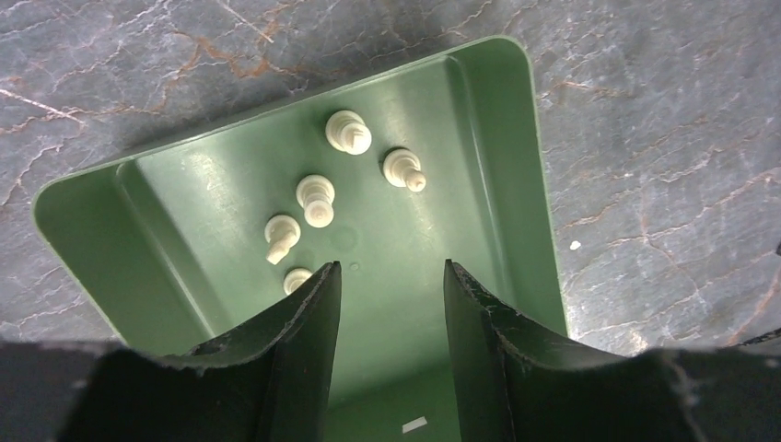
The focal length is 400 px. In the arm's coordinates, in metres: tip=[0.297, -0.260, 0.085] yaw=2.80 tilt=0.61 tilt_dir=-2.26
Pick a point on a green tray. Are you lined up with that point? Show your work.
Green tray: pixel (150, 220)
Where the gripper would land if it went straight down: (361, 216)
Error right in the picture ≈ -0.104 m
Error up in the picture ≈ 0.006 m
Picture right, in the arm's axes = (cos(yaw), sin(yaw)) = (cos(2.80), sin(2.80)) = (-0.942, 0.335)
Picture up, in the arm's axes = (-sin(yaw), cos(yaw)) = (-0.335, -0.942)
Move = error right × picture right + error up × picture up = -0.104 × (-0.942, 0.335) + 0.006 × (-0.335, -0.942) = (0.096, -0.040) m
Target = tip + move = (0.297, -0.260) + (0.096, -0.040) = (0.393, -0.300) m
Distance to move = √(0.096² + (-0.040)²) = 0.104 m
Lined up (within 0.02 m)? 0.104 ≥ 0.02, so no
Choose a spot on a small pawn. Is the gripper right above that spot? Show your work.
Small pawn: pixel (402, 172)
Where the gripper would land if it went straight down: (361, 216)
Error right in the picture ≈ 0.017 m
Error up in the picture ≈ 0.027 m
Picture right, in the arm's axes = (cos(yaw), sin(yaw)) = (cos(2.80), sin(2.80)) = (-0.942, 0.335)
Picture up, in the arm's axes = (-sin(yaw), cos(yaw)) = (-0.335, -0.942)
Move = error right × picture right + error up × picture up = 0.017 × (-0.942, 0.335) + 0.027 × (-0.335, -0.942) = (-0.025, -0.020) m
Target = tip + move = (0.297, -0.260) + (-0.025, -0.020) = (0.272, -0.280) m
Distance to move = √((-0.025)² + (-0.020)²) = 0.032 m
Lined up (within 0.02 m)? 0.032 ≥ 0.02, so no
